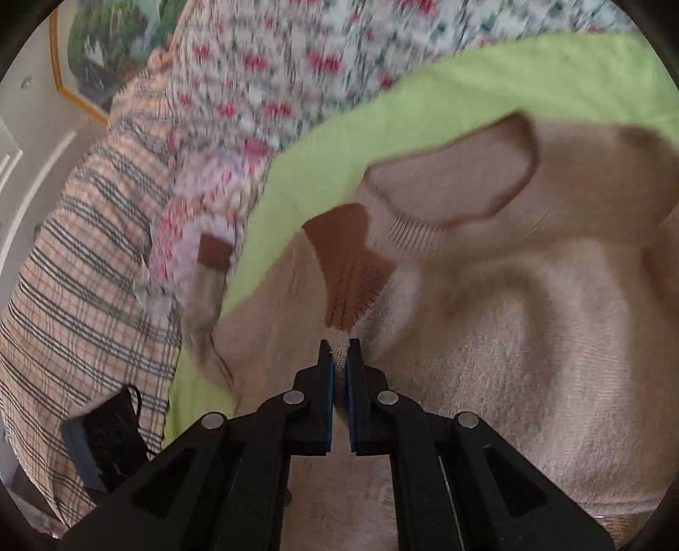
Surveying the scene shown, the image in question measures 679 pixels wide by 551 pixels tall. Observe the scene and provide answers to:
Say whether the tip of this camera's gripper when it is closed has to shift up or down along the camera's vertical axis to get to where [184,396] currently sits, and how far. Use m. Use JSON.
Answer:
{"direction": "down", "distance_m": 0.172}

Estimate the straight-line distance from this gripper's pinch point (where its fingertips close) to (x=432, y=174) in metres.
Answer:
0.143

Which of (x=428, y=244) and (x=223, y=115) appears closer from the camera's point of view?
(x=428, y=244)

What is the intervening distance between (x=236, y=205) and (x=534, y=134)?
46.6 cm

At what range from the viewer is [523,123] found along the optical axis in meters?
0.122

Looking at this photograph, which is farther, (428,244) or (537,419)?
(428,244)

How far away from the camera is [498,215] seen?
13.9 cm

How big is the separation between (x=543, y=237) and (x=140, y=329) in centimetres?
64.1

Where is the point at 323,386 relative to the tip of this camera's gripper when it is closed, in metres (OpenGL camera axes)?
(-0.006, -0.003, 0.038)

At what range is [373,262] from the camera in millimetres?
173

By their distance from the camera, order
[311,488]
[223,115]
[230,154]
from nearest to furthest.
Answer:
[311,488] < [223,115] < [230,154]

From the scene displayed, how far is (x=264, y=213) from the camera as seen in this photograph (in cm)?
39.8

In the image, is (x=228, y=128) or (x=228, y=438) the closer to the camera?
(x=228, y=438)

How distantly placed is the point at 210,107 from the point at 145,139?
20.6cm

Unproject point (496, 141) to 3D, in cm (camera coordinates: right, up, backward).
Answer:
(11.2, 9.7, -14.0)

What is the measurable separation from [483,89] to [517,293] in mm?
177

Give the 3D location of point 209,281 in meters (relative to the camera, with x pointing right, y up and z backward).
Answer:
(-0.233, -0.003, -0.434)

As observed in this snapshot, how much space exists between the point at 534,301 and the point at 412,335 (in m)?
0.071

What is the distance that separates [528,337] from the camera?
0.322 ft

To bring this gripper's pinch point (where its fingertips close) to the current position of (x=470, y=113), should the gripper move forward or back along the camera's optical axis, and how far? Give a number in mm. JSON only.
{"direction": "forward", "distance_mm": 34}

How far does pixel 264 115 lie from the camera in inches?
13.66

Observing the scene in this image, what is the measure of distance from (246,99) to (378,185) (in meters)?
0.291

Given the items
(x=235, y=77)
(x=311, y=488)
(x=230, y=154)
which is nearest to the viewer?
(x=311, y=488)

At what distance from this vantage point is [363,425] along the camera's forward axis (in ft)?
0.237

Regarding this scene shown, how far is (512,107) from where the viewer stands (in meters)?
0.134

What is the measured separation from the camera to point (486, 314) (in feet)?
0.387

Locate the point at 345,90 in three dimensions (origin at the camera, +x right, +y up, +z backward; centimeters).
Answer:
(1.0, 24.2, -27.2)
